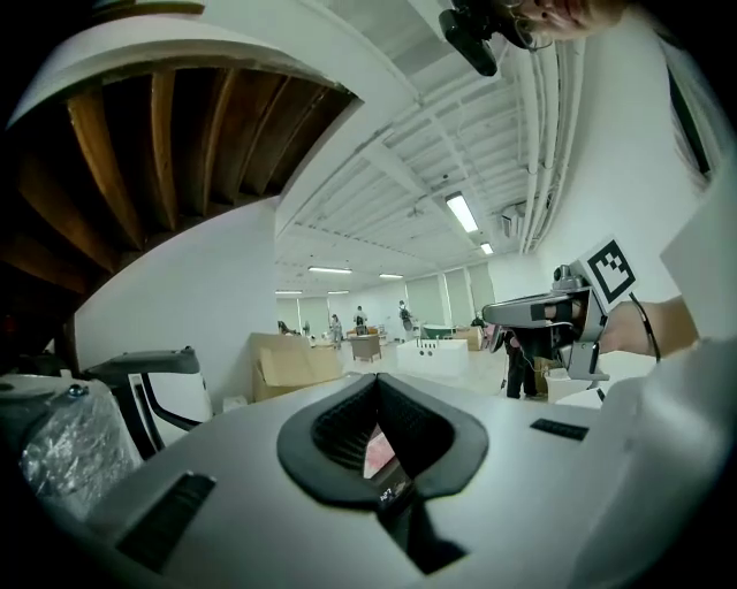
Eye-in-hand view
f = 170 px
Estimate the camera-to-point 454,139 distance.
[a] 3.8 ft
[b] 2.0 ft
[a] 3.8 ft
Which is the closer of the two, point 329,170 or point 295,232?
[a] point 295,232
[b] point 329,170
[b] point 329,170
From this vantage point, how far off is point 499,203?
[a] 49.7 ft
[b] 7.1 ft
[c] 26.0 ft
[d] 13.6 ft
[b] 7.1 ft
